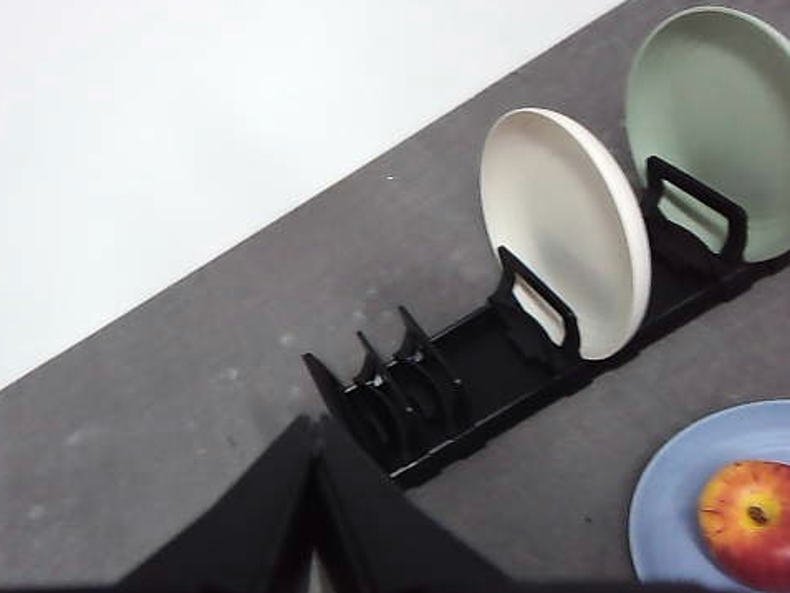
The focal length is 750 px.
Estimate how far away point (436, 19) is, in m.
0.863
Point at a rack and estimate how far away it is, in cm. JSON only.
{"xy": [423, 406], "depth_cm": 63.3}
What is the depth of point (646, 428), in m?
0.561
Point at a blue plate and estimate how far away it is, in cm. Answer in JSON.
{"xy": [787, 431], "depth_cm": 50.8}
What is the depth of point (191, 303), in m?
0.885
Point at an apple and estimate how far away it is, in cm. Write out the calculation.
Location: (761, 511)
Opposite edges: (763, 461), (763, 590)
Size in pixels = 590 - 461 = 129 px
True size ≈ 8.0 cm
Depth = focal length × true size / size in pixels = 750 × 8.0 / 129 = 46.5 cm
